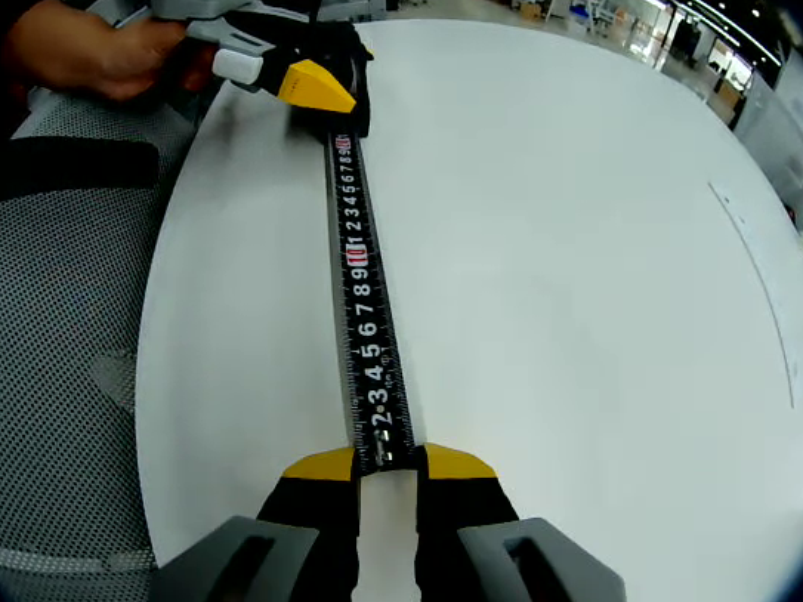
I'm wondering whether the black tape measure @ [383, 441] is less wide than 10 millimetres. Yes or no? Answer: No
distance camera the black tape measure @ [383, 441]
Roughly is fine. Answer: 4 inches
